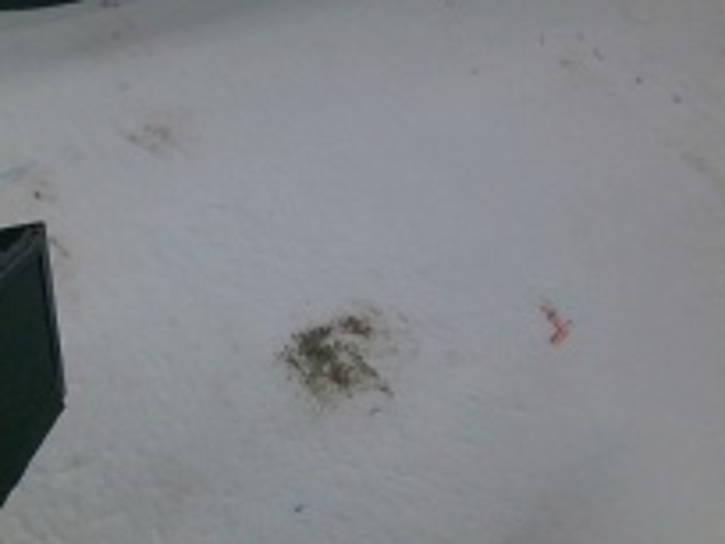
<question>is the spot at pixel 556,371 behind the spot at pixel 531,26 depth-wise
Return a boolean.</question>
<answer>false</answer>
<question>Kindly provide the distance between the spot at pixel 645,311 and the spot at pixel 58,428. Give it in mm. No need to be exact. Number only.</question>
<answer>141</answer>
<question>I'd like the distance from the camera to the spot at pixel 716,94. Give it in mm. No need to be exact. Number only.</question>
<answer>271</answer>
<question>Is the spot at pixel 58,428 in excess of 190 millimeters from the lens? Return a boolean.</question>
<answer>false</answer>
